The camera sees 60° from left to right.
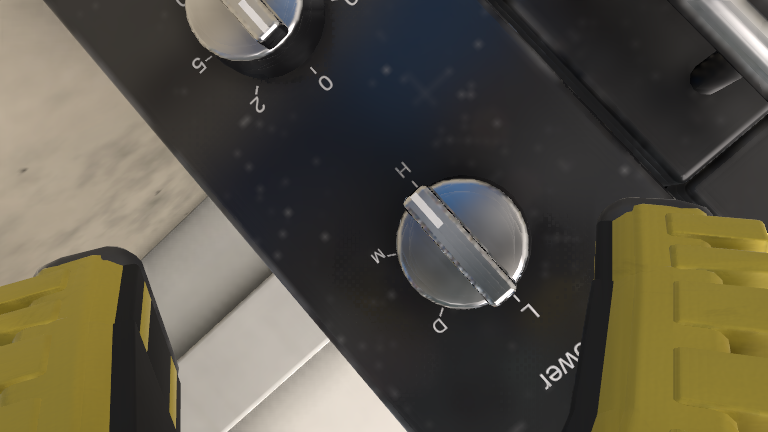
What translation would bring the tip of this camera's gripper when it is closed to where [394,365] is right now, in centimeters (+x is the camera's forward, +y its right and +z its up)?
(9.7, 0.5, -2.9)

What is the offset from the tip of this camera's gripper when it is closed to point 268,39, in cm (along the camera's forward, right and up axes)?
(7.2, -3.0, 6.8)

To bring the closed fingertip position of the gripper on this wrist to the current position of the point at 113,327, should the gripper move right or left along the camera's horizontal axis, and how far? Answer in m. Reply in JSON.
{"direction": "left", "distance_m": 0.038}

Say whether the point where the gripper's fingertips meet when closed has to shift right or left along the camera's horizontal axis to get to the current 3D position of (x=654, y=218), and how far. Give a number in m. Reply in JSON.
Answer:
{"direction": "right", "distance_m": 0.044}

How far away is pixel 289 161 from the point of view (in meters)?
0.22

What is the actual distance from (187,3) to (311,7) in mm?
37

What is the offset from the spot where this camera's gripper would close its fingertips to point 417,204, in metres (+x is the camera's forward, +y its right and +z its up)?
(0.061, 0.011, 0.021)

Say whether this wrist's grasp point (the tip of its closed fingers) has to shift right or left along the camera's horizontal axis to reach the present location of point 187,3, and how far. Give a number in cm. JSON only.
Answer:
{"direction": "left", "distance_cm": 5.7}

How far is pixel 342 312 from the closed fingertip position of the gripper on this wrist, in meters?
0.10

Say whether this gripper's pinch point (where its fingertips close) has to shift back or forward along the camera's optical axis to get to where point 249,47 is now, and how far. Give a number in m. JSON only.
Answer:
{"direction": "forward", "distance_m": 0.082}

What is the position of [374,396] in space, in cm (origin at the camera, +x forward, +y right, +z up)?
(63.9, -0.9, -17.2)

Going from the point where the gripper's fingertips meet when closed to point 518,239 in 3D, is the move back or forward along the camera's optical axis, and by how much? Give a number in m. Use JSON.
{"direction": "forward", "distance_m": 0.069}

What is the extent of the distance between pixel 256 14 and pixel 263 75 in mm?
31

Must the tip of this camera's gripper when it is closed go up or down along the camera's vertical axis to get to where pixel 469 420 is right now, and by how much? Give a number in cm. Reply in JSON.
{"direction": "down", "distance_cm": 4.6}

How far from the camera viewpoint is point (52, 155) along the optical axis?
15.34 inches

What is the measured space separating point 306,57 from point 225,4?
3.4 centimetres

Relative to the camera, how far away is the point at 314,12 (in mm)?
206

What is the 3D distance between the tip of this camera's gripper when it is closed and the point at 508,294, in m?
0.07

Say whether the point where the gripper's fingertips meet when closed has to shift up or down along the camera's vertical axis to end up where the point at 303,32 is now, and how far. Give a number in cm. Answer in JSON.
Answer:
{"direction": "up", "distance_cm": 7.4}

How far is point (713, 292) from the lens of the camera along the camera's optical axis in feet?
0.28
